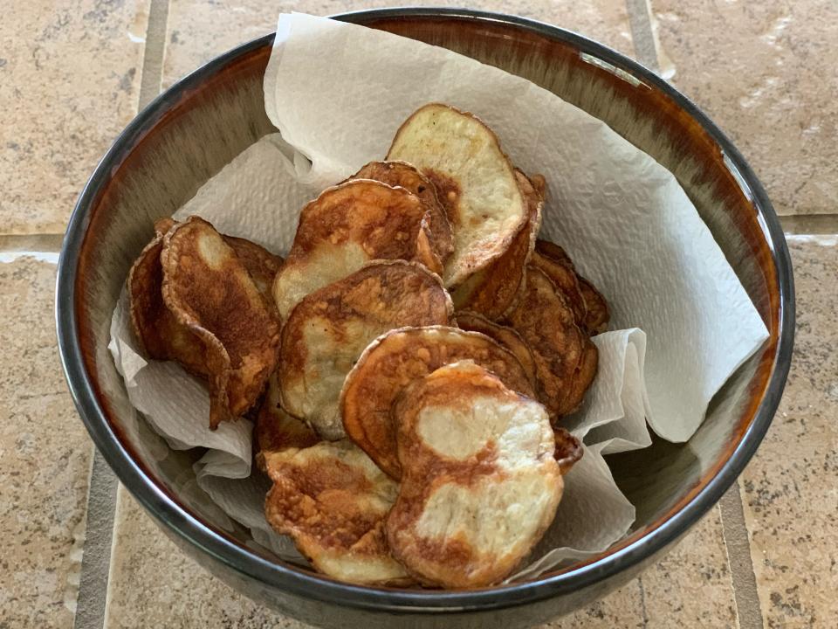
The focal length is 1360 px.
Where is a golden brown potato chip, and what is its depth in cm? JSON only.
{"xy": [470, 478], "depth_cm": 31.2}
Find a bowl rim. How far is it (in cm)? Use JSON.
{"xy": [369, 594], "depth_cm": 28.6}
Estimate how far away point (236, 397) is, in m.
0.34
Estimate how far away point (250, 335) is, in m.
0.35
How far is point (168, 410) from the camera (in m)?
0.34
